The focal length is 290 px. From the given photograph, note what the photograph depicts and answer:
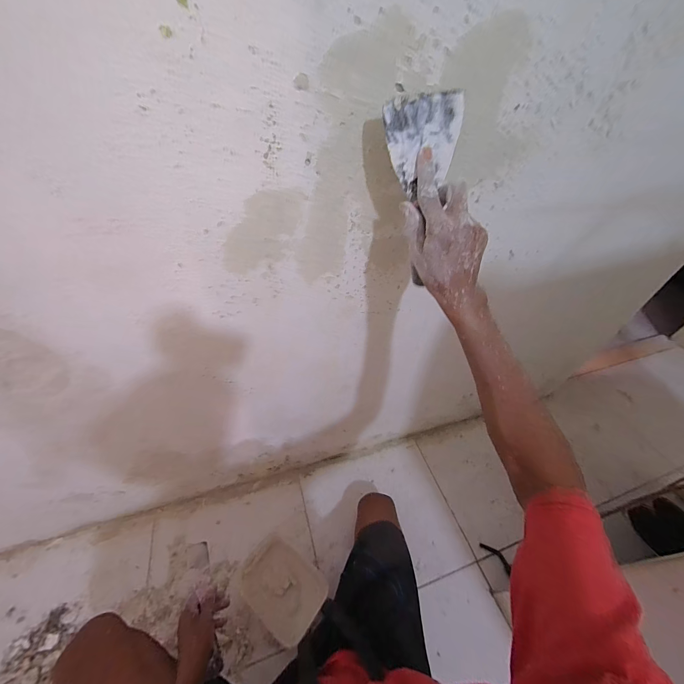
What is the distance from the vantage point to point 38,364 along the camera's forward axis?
40.6 cm

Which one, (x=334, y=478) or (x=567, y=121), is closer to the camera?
(x=567, y=121)

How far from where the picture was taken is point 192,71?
0.251 meters

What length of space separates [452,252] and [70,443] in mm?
707

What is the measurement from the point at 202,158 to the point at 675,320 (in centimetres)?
234.8

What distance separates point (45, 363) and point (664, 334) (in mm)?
2545

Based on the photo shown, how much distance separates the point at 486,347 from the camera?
1.069 feet

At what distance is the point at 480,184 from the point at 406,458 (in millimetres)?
773

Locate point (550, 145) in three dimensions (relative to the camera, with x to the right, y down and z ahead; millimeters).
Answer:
(289, -273, 404)

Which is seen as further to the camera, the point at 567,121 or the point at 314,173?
the point at 567,121

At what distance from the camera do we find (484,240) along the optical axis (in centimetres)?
33.1

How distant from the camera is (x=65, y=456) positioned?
55.0 cm

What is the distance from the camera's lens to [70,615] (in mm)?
660

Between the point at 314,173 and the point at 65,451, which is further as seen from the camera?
the point at 65,451

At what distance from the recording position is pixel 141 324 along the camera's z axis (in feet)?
1.350

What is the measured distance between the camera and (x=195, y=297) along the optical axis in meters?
0.400

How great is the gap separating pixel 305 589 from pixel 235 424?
0.441 m

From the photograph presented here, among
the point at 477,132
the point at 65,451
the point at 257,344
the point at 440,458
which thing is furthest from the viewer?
the point at 440,458

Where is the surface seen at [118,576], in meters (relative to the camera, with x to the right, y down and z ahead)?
(-0.549, 0.577, 0.716)

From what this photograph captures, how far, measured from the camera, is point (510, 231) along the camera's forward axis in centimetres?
49.1

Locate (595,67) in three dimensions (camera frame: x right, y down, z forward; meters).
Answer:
(0.305, -0.331, 0.350)

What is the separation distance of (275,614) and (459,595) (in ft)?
1.450

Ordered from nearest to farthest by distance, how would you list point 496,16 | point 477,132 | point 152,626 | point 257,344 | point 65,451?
1. point 496,16
2. point 477,132
3. point 257,344
4. point 65,451
5. point 152,626
